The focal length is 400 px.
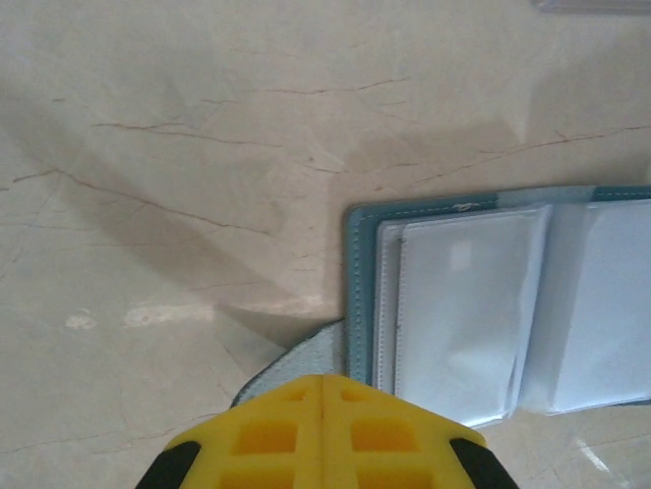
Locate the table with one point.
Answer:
(204, 153)

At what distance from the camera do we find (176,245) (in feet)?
0.385

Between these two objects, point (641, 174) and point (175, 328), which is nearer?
point (175, 328)

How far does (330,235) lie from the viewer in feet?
0.431

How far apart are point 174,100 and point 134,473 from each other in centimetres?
12.6

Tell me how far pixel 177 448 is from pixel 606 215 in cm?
15.5

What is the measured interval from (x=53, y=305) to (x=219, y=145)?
0.215 feet

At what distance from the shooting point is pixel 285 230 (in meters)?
0.126

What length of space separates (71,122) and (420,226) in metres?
0.103

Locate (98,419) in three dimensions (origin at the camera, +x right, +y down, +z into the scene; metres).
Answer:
(-0.072, 0.056, 0.128)

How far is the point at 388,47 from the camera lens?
0.117m

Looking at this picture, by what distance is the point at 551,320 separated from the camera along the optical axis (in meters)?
0.158

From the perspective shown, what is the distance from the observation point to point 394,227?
12.9cm

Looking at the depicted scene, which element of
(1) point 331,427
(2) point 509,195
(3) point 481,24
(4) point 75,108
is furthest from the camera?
(2) point 509,195

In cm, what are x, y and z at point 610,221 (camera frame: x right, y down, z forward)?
(10.6, -0.9, 14.4)

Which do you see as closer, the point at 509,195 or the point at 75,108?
the point at 75,108

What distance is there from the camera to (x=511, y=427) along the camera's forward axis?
194 mm

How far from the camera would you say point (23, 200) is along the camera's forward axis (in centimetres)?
10.2
